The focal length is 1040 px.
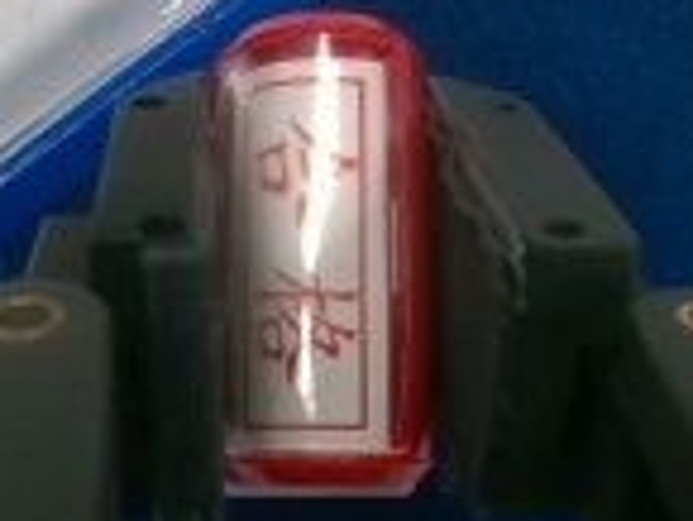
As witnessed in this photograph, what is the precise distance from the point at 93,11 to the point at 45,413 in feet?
0.325

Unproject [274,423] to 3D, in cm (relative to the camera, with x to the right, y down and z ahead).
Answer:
(-0.7, 1.6, 10.0)

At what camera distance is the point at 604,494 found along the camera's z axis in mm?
86

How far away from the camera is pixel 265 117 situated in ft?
0.343

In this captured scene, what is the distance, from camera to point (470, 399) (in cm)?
9.4

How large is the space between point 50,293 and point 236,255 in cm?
2.6

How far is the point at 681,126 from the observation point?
13.6 cm

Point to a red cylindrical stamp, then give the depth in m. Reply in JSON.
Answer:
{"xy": [317, 270], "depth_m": 0.101}

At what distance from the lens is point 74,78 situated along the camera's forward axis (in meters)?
0.151

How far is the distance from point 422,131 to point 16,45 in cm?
7.4

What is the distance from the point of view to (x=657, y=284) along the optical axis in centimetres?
13.2

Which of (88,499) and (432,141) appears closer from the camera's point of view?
(88,499)

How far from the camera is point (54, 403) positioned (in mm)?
69

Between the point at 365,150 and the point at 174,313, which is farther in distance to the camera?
the point at 365,150

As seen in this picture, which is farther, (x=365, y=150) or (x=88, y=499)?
(x=365, y=150)

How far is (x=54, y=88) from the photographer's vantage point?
0.151 m

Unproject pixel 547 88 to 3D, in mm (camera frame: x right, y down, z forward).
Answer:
(25, -22, 137)
